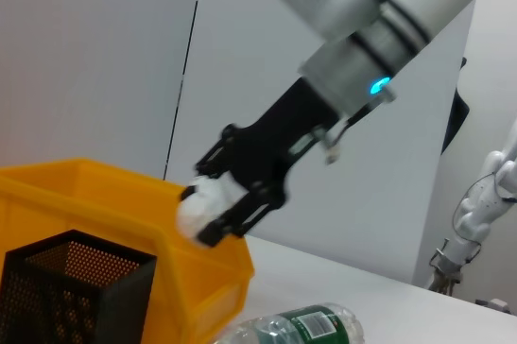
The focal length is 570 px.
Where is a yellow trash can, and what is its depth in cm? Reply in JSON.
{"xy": [103, 213], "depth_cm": 44.1}
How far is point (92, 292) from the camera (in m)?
0.33
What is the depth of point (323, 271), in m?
0.77
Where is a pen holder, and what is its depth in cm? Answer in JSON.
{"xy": [75, 298], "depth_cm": 33.6}
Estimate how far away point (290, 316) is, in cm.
46.8
